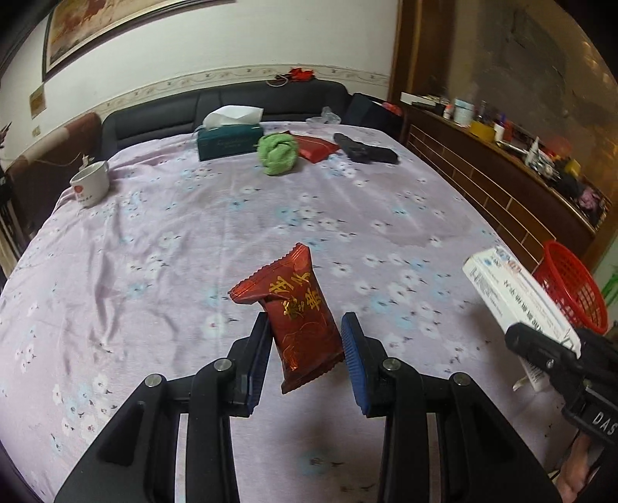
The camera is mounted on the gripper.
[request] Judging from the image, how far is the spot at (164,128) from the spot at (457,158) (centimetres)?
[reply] Approx. 163.2 cm.
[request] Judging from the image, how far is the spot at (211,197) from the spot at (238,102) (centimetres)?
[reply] Approx. 124.3 cm.
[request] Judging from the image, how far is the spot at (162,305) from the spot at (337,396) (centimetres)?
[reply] Approx. 17.1 cm.
